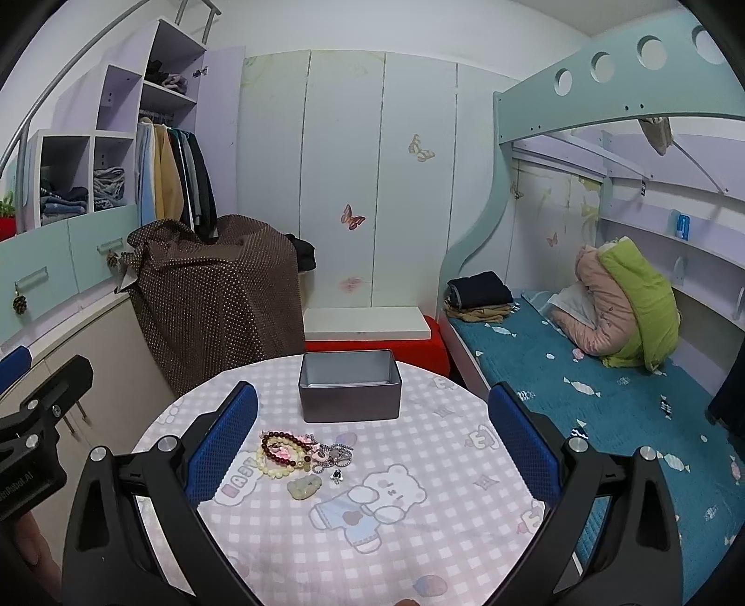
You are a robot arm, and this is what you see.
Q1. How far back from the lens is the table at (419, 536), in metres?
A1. 0.227 m.

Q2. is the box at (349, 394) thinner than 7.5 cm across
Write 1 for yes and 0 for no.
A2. 0

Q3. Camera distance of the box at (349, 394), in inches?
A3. 15.0 in.

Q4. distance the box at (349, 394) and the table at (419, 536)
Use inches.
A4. 8.3 in.

